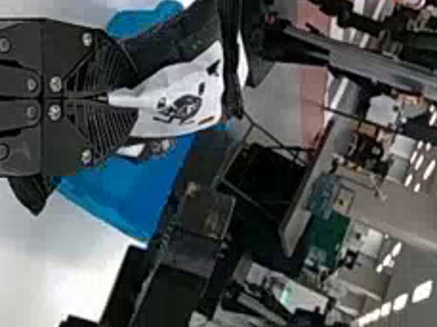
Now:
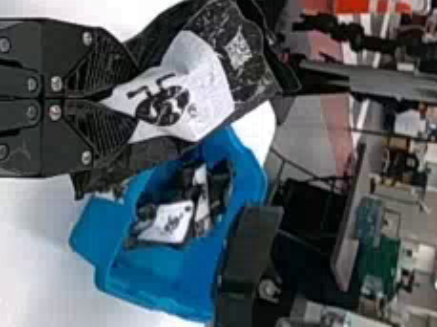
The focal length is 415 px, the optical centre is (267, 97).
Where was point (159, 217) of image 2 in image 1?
hidden
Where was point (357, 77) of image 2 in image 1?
[338, 53]
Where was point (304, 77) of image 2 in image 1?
[286, 46]
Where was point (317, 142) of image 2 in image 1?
[288, 111]
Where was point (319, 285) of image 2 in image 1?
[266, 248]
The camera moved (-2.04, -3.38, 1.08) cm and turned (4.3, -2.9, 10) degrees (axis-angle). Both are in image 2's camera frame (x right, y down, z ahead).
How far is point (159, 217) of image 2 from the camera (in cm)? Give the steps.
Same point in image 1: hidden, so can't triangulate
Depth by eye ≈ 48.2 cm
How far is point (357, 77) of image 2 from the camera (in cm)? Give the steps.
Same point in image 1: (338, 53)
Lens distortion: small
Corrected for the turn = (338, 53) rotated by (-4.3, 2.9, -10) degrees = (353, 70)
Parallax in y = 70 - 77 = -7 px, too small to triangulate
Depth by eye ≈ 201.1 cm
